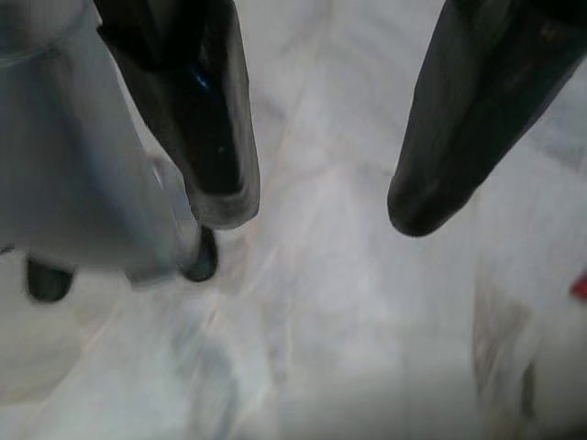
How much farther away does the spot at column 375, row 280 sit than the spot at column 405, row 214?
52.1 cm.
Tell me how far into the scene the spot at column 305, row 38 sits, measured from the camera.
68.0 cm.
What distance is there between the spot at column 333, row 200 and the spot at column 524, row 295?
37.8 cm.
What's the distance to the spot at column 290, row 92 from the camera position?
65.5 cm.
Can you tell how far the spot at column 333, row 200 is from the camera?
62.9 cm.
